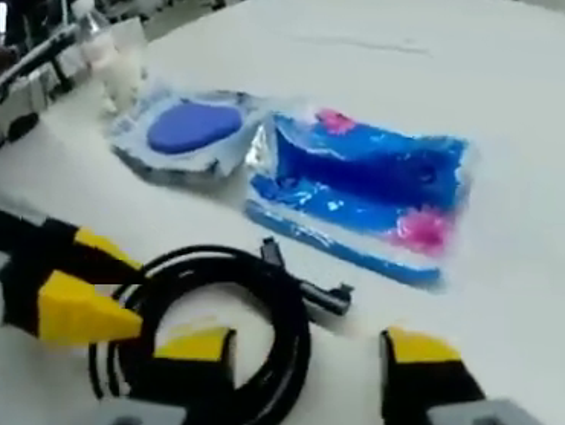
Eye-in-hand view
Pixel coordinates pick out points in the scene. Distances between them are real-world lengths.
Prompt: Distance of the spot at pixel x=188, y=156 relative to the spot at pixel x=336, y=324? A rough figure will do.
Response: 18 cm

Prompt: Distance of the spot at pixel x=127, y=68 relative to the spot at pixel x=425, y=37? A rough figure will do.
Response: 41 cm

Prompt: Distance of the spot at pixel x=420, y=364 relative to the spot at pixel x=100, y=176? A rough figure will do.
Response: 32 cm

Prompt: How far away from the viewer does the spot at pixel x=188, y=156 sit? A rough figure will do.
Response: 25 cm

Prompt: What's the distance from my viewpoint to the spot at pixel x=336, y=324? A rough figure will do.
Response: 14 cm

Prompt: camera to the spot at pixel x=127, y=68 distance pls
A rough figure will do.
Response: 33 cm

